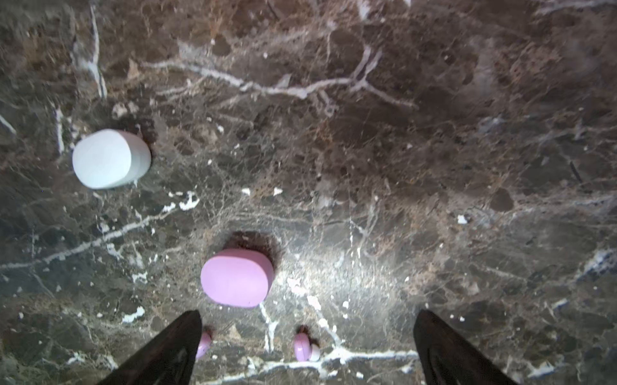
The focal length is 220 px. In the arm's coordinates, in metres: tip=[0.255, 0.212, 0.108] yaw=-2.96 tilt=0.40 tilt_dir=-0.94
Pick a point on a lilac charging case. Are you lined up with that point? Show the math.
Lilac charging case: pixel (238, 271)
Going straight down, the gripper lands at: (323, 249)
Offset right in the picture: about -0.065 m
Offset up in the picture: about -0.013 m
Picture right, in the arm's axes = (cos(yaw), sin(yaw)) = (cos(-2.96), sin(-2.96)) = (-0.984, -0.181)
Picture up, in the arm's axes = (-sin(yaw), cos(yaw)) = (0.181, -0.984)
Move = offset right * picture right + offset up * picture up = -0.065 * (-0.984, -0.181) + (-0.013) * (0.181, -0.984) = (0.062, 0.025) m
Target = tip + move = (0.255, 0.212) + (0.062, 0.025) = (0.317, 0.237) m
Distance to move = sqrt(0.062^2 + 0.025^2) = 0.067 m
Lined up (within 0.02 m)? 0.067 >= 0.02, so no
